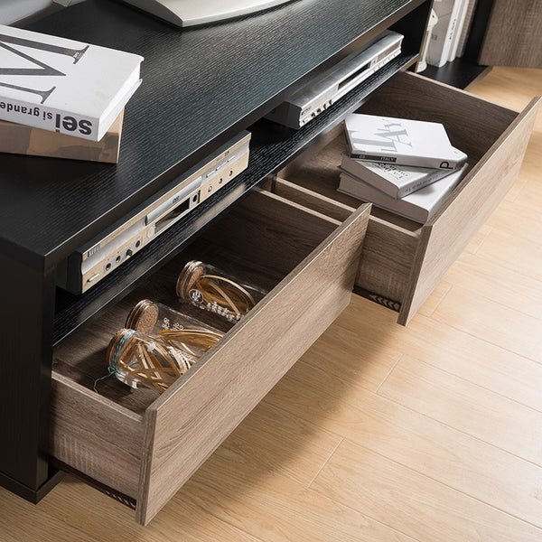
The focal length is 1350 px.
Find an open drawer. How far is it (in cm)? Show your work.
Pixel: (227, 371)
Edges: (78, 471), (368, 206)
Size in the image = sqrt((368 - 78)^2 + (471 - 206)^2) = 393 px
Physical size: about 55.4 cm
Depth = focal length * physical size / size in the image = 1350 * 55.4 / 393 = 190.3 cm
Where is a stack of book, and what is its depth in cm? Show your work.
Pixel: (400, 164)
Edges: (350, 149), (458, 182)
Size in the image = sqrt((458 - 350)^2 + (182 - 149)^2) = 113 px
Physical size: about 19.7 cm
Depth = focal length * physical size / size in the image = 1350 * 19.7 / 113 = 235.4 cm
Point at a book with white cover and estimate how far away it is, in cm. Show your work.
Pixel: (409, 202)
Edges: (337, 189), (447, 196)
Size in the image = sqrt((447 - 337)^2 + (196 - 189)^2) = 110 px
Physical size: about 18.9 cm
Depth = focal length * physical size / size in the image = 1350 * 18.9 / 110 = 232.0 cm
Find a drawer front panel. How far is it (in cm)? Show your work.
Pixel: (246, 366)
Edges: (137, 518), (368, 206)
Size in the image = sqrt((368 - 137)^2 + (518 - 206)^2) = 388 px
Physical size: about 53.8 cm
Depth = focal length * physical size / size in the image = 1350 * 53.8 / 388 = 187.2 cm
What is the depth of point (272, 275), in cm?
215.7
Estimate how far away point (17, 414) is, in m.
1.813
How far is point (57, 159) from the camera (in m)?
1.821
